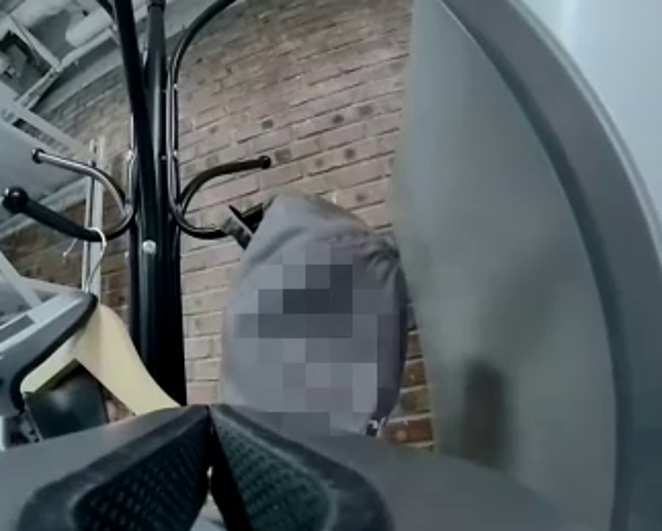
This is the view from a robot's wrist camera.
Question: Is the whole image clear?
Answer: No, it's a little soft overall, and one patch in the middle is pixelated.

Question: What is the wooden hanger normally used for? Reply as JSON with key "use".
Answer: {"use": "hanging up clothes"}

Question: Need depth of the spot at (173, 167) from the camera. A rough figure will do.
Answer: Estimated at 262 millimeters.

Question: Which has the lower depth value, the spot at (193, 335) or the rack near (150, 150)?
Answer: the rack near (150, 150)

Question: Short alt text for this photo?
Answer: Grey fabric item by a brick wall

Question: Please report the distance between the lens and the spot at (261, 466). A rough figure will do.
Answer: Close to 78 millimeters.

